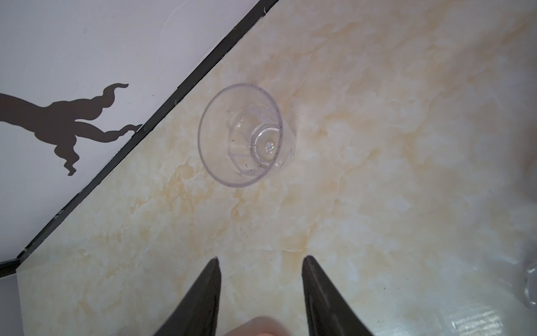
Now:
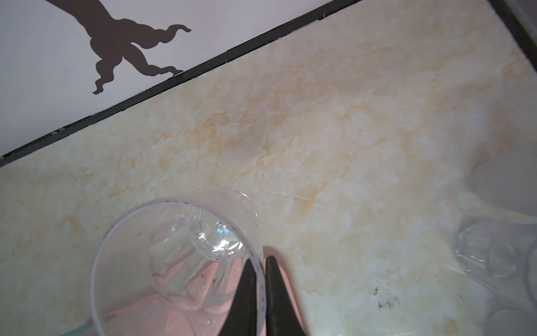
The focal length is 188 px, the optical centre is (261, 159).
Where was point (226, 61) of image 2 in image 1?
[176, 102]
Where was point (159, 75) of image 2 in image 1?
[120, 137]
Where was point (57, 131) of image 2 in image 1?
[58, 215]
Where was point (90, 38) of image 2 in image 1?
[32, 132]
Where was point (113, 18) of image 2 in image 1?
[42, 106]
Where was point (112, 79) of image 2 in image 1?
[77, 157]
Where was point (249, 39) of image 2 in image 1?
[195, 67]
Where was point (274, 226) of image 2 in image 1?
[267, 290]
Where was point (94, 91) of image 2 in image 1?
[68, 174]
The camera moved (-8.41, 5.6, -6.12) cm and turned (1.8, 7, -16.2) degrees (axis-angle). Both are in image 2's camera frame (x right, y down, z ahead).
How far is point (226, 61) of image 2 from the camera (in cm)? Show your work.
Same point in image 1: (176, 102)
Lens distortion: small, but non-square pixels can throw off triangulation
Depth by eye ≈ 37.0 cm
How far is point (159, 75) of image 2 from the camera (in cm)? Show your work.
Same point in image 1: (120, 137)
Lens distortion: small
Without the rotation = (120, 137) rotated by (-1.8, -7, 16.2) degrees = (94, 95)
Shift in x = 94 − 159 = -65 px
Pixels from centre = 94 − 261 = -167 px
Depth = (focal length × move right − pixels from centre × move ahead) / shift = (188 × (-8.41) − (-167) × (-6.12)) / (-65) = (-1581.08 − 1022.04) / (-65) = -2603.12 / (-65) = 40.0 cm
